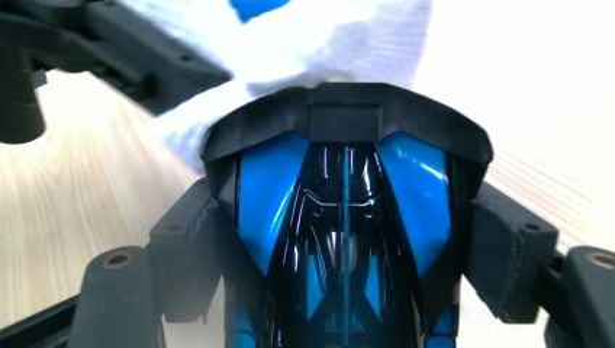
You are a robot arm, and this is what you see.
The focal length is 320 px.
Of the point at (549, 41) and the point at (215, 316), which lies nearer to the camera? the point at (215, 316)
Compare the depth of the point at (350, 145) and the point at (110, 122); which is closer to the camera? the point at (350, 145)
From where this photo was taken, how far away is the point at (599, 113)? 20.4 cm
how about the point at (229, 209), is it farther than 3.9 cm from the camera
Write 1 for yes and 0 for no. 1
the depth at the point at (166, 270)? 6.1 cm
